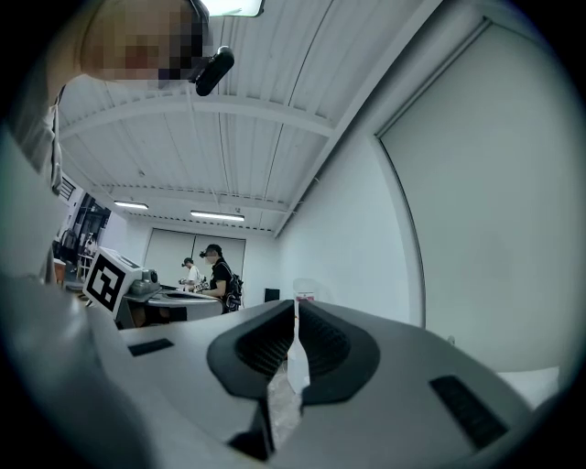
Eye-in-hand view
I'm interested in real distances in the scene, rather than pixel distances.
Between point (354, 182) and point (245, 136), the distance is 1.5 m.
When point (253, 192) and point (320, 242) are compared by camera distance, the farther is point (253, 192).
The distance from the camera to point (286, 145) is 1.7 m.
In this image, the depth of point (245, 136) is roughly 1.5 m.
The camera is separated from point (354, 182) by 1.2 m.
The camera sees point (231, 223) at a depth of 4.2 m.
